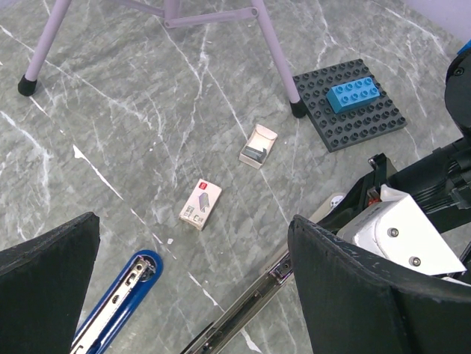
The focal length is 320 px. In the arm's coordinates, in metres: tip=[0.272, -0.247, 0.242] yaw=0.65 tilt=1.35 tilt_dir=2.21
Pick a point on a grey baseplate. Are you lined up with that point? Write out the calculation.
Grey baseplate: at (348, 127)
Where the gripper would land if it went straight down: (183, 290)
Error right in the image ≈ 0.215 m
Error up in the image ≈ 0.215 m
Image right, in the arm's axes = (cos(yaw), sin(yaw)) = (cos(0.65), sin(0.65)) = (0.796, 0.605)
Image up, in the arm's axes = (-sin(yaw), cos(yaw)) = (-0.605, 0.796)
Move = error right * image right + error up * image up = 0.215 * (0.796, 0.605) + 0.215 * (-0.605, 0.796) = (0.041, 0.301) m
New position = tip + move = (0.272, -0.247) + (0.041, 0.301) = (0.313, 0.054) m
Distance to move = sqrt(0.041^2 + 0.301^2) = 0.304 m
Lined up (within 0.02 m)? 0.304 >= 0.02, so no
